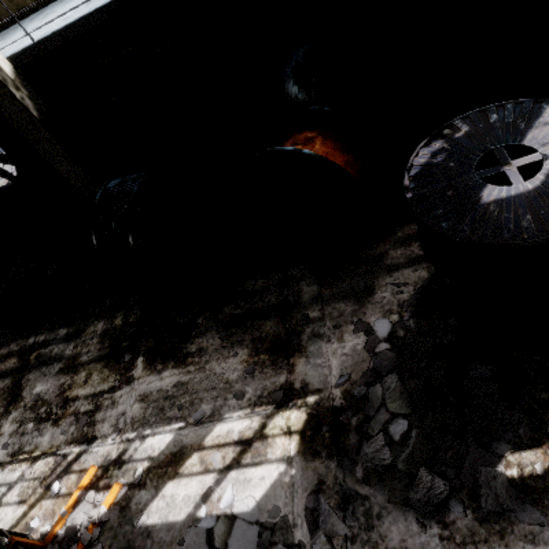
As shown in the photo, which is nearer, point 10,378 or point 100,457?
point 100,457

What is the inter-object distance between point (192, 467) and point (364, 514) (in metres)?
2.35

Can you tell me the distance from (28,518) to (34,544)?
0.75 m

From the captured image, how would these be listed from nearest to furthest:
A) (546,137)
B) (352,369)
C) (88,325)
(546,137) → (352,369) → (88,325)

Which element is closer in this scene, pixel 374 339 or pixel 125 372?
pixel 374 339

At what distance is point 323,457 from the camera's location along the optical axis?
528 centimetres

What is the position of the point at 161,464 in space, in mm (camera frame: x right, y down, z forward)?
(-1535, 2583, 6166)

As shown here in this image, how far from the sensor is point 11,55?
6816 millimetres

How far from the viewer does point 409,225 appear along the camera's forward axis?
22.2ft

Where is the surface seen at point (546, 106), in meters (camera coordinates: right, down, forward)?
(2.96, -1.83, 4.61)

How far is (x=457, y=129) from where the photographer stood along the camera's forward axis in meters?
5.00

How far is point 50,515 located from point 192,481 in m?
2.33

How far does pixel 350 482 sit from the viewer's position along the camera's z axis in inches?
197

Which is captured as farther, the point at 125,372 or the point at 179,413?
the point at 125,372

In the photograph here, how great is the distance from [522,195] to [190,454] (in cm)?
511

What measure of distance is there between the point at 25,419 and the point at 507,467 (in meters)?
7.49

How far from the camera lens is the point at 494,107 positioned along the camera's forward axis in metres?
4.93

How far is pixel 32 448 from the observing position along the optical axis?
24.2 ft

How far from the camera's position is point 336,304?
255 inches

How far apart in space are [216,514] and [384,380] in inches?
102

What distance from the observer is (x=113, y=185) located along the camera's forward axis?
23.4 ft

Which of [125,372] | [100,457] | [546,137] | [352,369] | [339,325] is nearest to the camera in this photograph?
[546,137]

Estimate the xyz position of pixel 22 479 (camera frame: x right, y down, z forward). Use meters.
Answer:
(-3.89, 3.17, 7.06)
